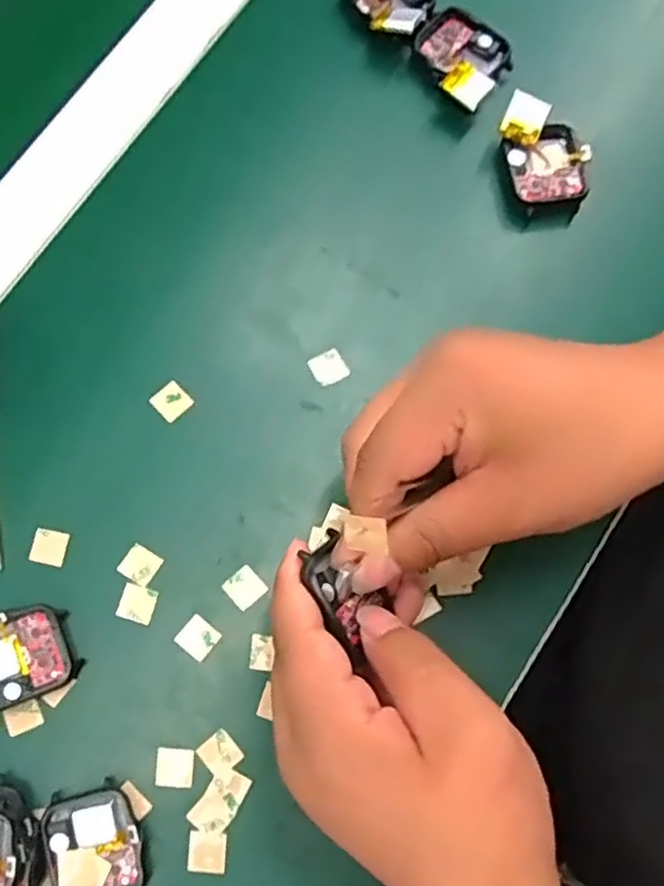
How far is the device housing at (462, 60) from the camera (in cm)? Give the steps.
Edges: (424, 25), (497, 85)
Physical size ≈ 4.8 cm
Size in pixels = sqrt((497 - 424)^2 + (85 - 25)^2) = 94 px
Focal length ≈ 720 px
Distance = focal length * physical size / size in pixels = 720 * 4.8 / 94 = 36.8 cm
